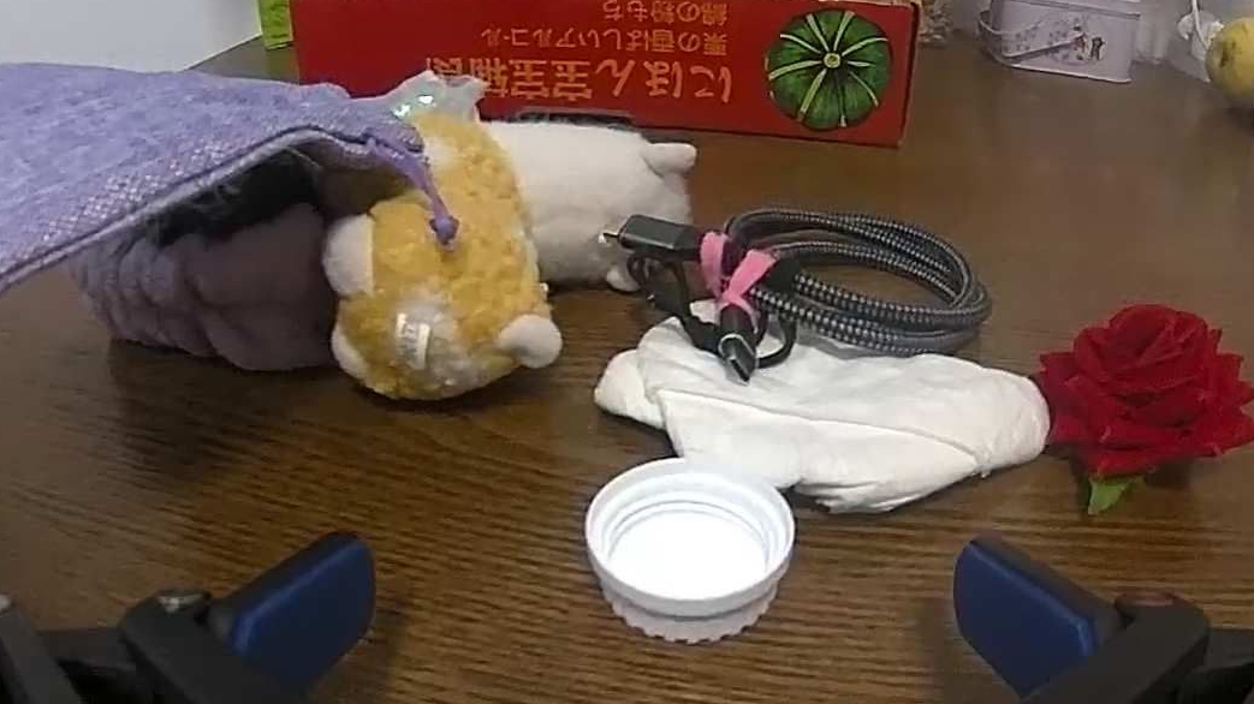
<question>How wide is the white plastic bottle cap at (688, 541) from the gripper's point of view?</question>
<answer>40 millimetres.</answer>
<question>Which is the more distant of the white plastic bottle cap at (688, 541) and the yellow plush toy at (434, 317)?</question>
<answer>The yellow plush toy.</answer>
